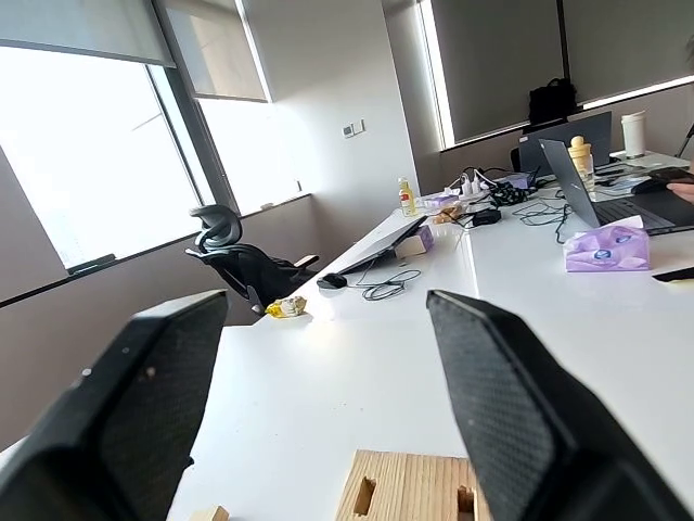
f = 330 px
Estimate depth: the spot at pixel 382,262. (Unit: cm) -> 101 cm
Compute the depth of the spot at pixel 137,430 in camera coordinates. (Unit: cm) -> 6 cm
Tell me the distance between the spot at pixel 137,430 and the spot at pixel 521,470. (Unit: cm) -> 7 cm
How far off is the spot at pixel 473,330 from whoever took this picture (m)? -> 0.07 m
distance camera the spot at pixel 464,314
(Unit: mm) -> 77 mm
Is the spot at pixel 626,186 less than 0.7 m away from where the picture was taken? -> nope
